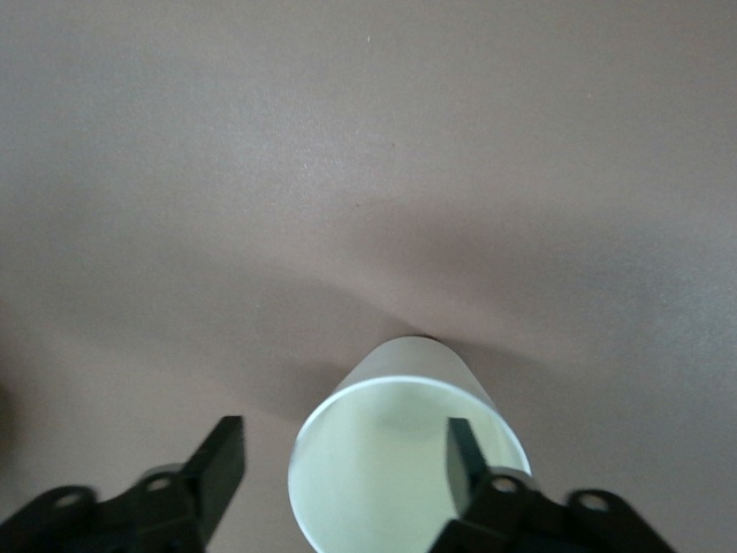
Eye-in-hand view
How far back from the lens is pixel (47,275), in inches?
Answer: 9.3
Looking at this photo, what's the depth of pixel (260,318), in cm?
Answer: 22.5
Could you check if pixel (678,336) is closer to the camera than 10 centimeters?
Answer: No.
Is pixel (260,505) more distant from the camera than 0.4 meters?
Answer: No.
